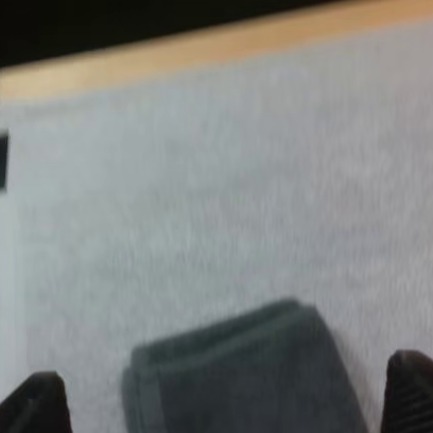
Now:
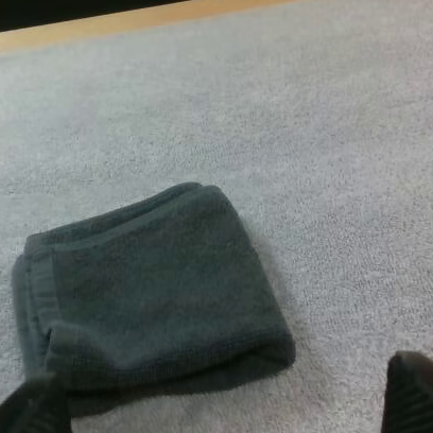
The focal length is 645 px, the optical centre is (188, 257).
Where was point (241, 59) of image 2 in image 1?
[331, 113]
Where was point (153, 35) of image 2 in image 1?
[237, 73]
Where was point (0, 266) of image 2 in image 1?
[107, 373]
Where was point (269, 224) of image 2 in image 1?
[363, 340]
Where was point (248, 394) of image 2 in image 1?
out of view
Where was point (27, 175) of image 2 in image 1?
[122, 260]
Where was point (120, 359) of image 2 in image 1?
out of view
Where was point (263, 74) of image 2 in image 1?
[355, 136]
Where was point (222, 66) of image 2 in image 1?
[311, 122]
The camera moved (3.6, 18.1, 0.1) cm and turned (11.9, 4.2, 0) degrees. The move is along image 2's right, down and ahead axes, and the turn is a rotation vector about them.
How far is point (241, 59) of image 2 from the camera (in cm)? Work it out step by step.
Same point in image 1: (331, 113)
Lens distortion: small
With the camera's turn undone = (331, 113) rotated by (-11.9, -4.2, 0) degrees = (279, 250)
Parallax in y = 250 - 59 = 191 px
Pixels from centre = 250 - 257 = -7 px
Depth = (focal length * move down - pixels from centre * move ahead) / parallax = (645 * 18.1 - (-7) * 0.1) / 191 = (11674.5 - (-0.7)) / 191 = 11675.2 / 191 = 61.1 cm
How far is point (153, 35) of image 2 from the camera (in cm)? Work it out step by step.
Same point in image 1: (237, 73)
Lens distortion: small
With the camera's turn undone = (237, 73) rotated by (-11.9, -4.2, 0) degrees = (189, 212)
Parallax in y = 212 - 35 = 177 px
Pixels from centre = 212 - 257 = -45 px
Depth = (focal length * move down - pixels from centre * move ahead) / parallax = (645 * 18.1 - (-45) * 0.1) / 177 = (11674.5 - (-4.5)) / 177 = 11679 / 177 = 66.0 cm
